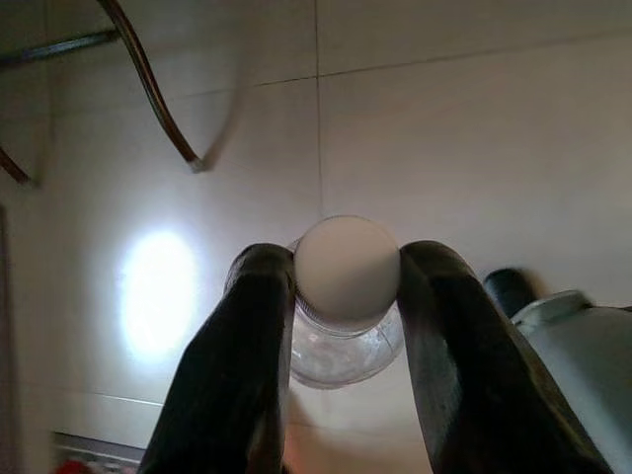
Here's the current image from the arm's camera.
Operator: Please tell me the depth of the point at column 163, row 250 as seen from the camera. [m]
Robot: It's roughly 0.763 metres from the lens.
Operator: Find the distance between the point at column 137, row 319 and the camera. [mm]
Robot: Roughly 796 millimetres from the viewpoint.
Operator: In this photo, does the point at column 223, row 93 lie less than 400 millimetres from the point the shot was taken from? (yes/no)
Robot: No.
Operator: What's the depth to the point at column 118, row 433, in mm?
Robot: About 829 millimetres from the camera.
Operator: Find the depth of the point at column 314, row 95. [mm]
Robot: I'd estimate 657 millimetres.
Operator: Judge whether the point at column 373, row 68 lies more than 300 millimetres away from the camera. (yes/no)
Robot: Yes.
